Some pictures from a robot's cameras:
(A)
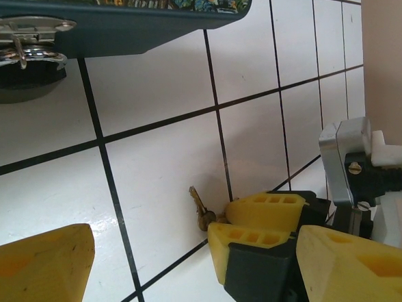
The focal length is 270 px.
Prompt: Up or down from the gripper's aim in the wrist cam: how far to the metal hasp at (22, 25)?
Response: up by 6.8 centimeters

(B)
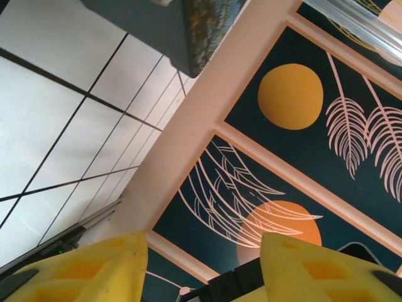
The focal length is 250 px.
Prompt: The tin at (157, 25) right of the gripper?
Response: nope

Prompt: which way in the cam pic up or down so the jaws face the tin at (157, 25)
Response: up

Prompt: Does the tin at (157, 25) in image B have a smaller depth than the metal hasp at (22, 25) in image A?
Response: nope

